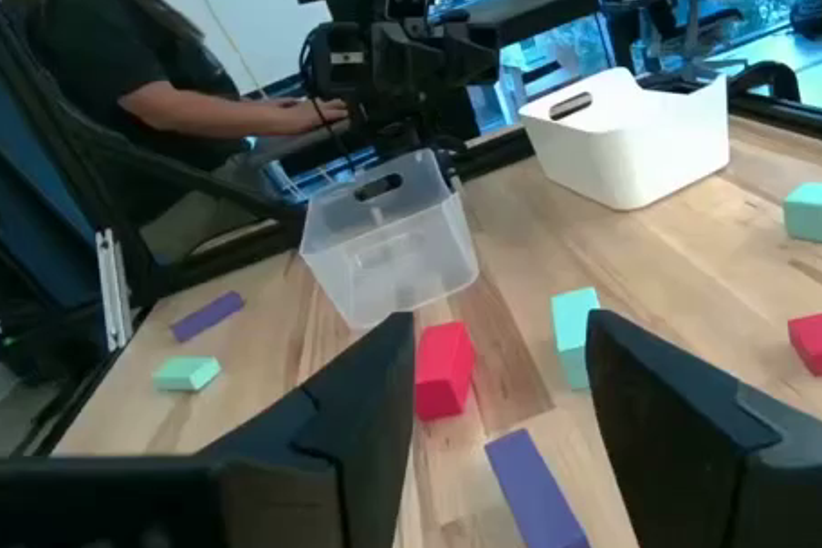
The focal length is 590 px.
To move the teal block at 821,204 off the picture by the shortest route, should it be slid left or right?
right
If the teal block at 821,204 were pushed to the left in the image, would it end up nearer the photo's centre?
yes
